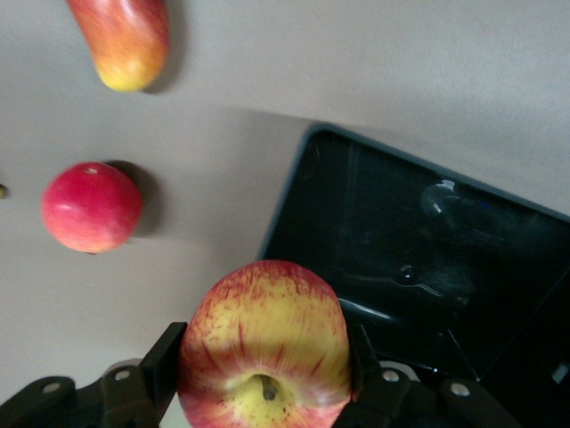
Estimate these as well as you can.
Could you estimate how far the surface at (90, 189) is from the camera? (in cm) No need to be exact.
28 centimetres
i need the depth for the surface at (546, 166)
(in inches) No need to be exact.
12 inches
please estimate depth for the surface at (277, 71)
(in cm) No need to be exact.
29 centimetres
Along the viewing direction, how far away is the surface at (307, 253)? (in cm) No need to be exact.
36 centimetres
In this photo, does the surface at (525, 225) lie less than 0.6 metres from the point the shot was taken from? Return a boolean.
True
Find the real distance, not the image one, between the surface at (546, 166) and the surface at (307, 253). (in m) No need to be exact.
0.24 metres
